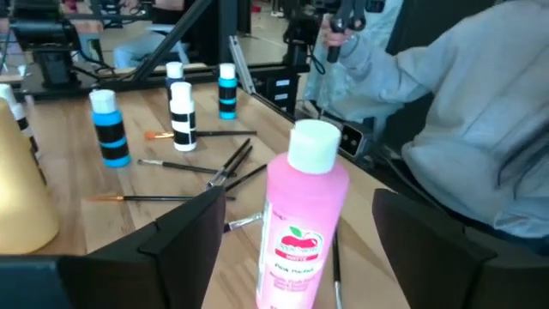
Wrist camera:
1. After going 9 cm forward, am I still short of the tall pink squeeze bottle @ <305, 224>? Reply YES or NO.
NO
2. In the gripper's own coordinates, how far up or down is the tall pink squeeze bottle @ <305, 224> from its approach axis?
down by 3.5 cm
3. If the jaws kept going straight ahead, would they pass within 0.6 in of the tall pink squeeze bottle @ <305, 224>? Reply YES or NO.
NO
